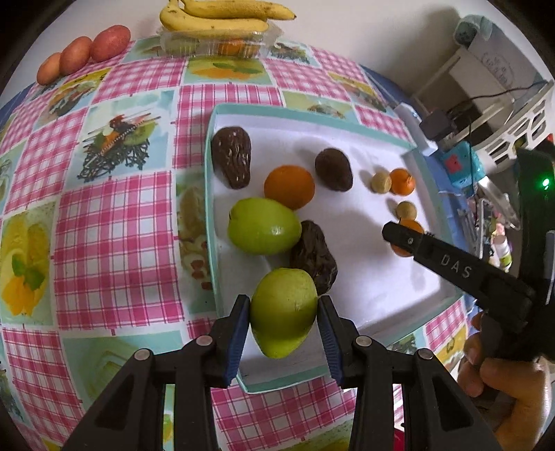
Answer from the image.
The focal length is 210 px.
From where this photo was taken, how far away is the spot at pixel (314, 374)? No need to be exact.
Answer: 13 cm.
Estimate depth: the spot at pixel (357, 188). No need to be exact.
Answer: 22 cm.
How far does the spot at pixel (392, 217) lie from the point of view of this shot? No need to be exact.
Answer: 23 cm.
how far away is the spot at pixel (188, 202) from the camera in this shot
No need to be exact.
Answer: 16 cm.
